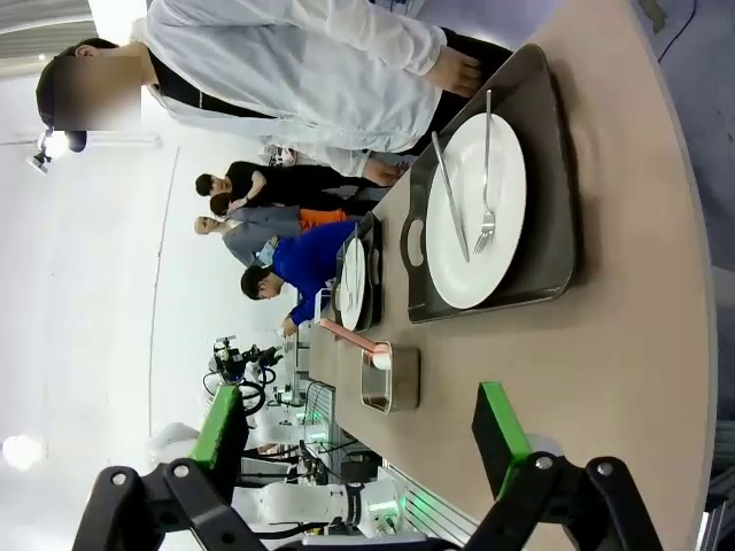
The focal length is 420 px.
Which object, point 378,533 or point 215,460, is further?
point 378,533

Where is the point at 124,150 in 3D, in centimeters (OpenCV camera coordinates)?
(-321.6, -173.9, 464.9)

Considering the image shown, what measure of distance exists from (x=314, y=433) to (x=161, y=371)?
10.473ft

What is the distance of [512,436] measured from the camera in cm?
10.9

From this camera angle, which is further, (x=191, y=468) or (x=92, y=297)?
(x=92, y=297)

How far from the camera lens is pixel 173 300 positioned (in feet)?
15.479

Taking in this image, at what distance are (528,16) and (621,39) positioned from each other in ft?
6.227

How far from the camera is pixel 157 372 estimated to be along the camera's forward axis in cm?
451.3

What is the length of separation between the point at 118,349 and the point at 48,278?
4.301 ft

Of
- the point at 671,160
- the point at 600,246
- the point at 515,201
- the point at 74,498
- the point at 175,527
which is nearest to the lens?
the point at 175,527

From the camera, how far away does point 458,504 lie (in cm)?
51.7

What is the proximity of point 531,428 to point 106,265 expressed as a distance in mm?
5274

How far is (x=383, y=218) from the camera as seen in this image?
3.187ft

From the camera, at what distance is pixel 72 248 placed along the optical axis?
4.259m

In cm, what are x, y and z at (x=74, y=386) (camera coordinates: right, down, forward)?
(-356.7, 125.3, 404.8)

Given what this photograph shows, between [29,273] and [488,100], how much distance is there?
561.3cm

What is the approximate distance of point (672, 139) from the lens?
25.2 cm

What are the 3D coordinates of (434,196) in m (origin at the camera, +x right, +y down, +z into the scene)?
(0.103, -0.135, 0.638)

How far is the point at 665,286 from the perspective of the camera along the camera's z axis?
0.856ft

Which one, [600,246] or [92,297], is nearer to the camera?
[600,246]

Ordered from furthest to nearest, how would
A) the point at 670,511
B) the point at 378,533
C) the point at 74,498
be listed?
the point at 74,498 > the point at 378,533 > the point at 670,511

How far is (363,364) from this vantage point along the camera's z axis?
2.763ft

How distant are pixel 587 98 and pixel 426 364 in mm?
474
